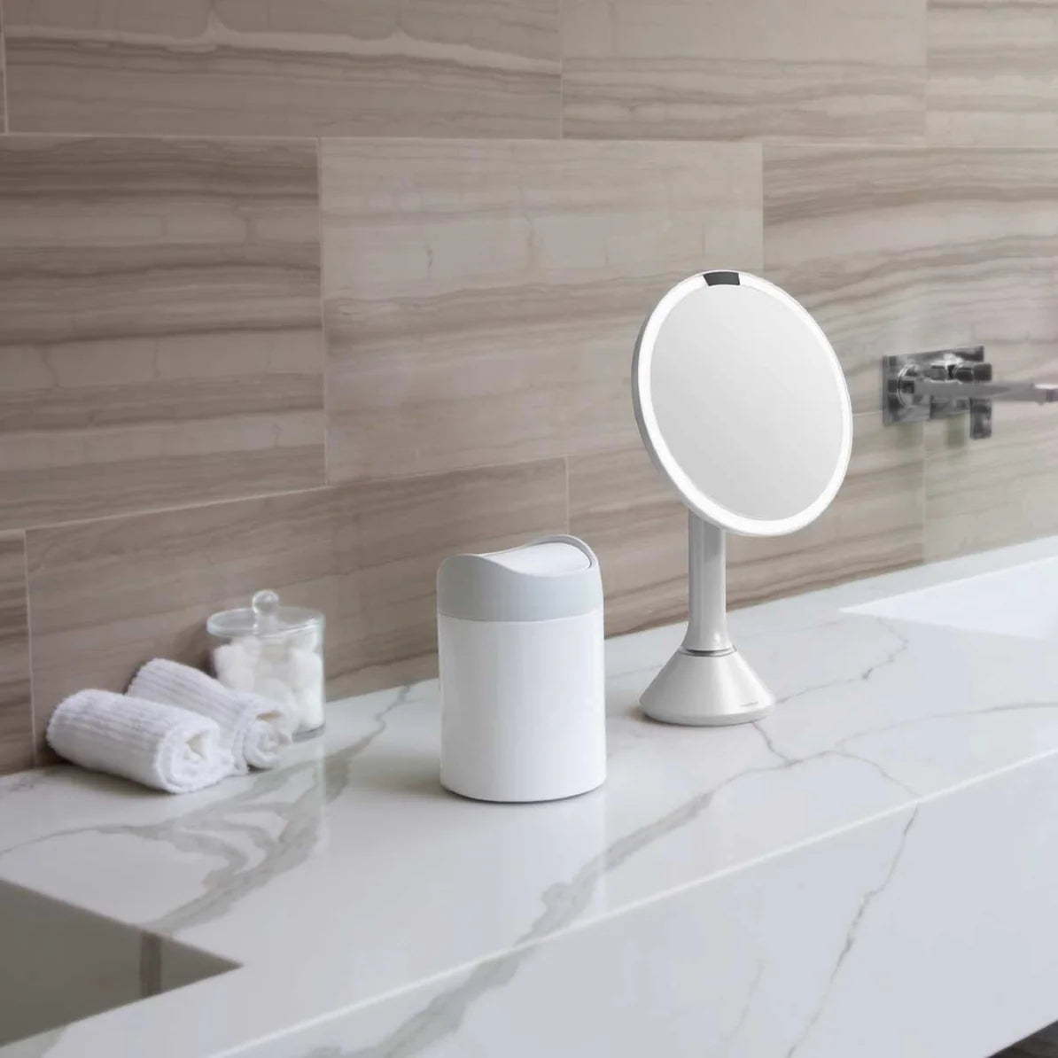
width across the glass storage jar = 0.09 m
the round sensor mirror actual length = 0.36 m
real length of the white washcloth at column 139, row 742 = 0.14 m
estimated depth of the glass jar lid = 2.08 m
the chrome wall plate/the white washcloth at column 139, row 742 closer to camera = The white washcloth
